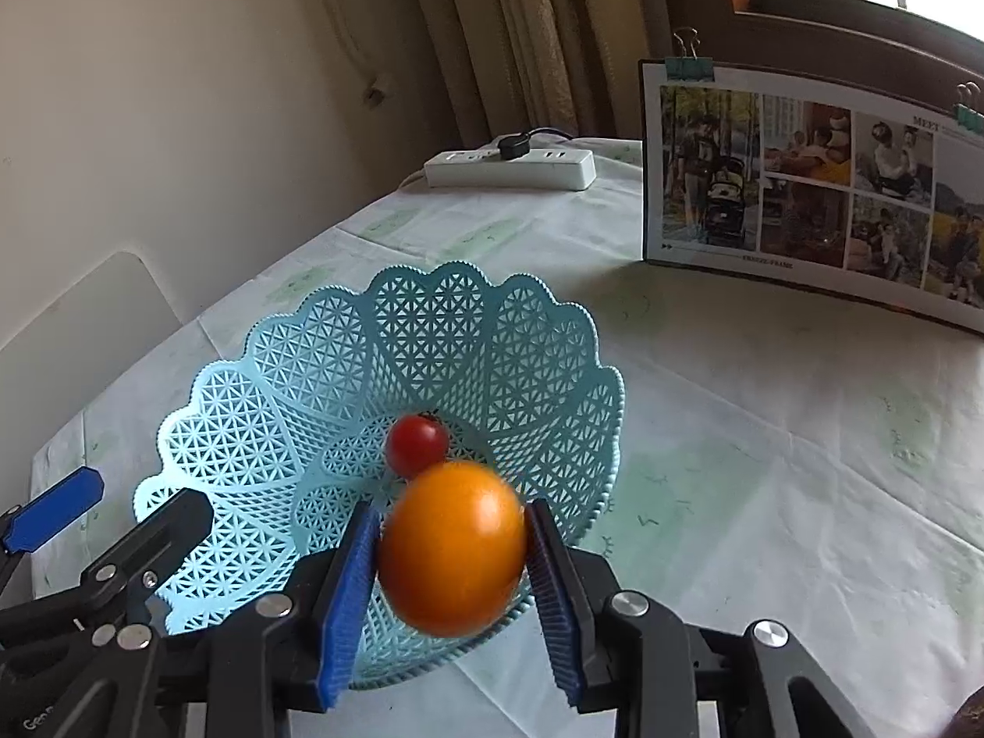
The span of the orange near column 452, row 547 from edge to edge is 3 cm.
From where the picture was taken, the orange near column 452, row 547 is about 10 cm away.
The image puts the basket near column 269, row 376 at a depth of 26 cm.
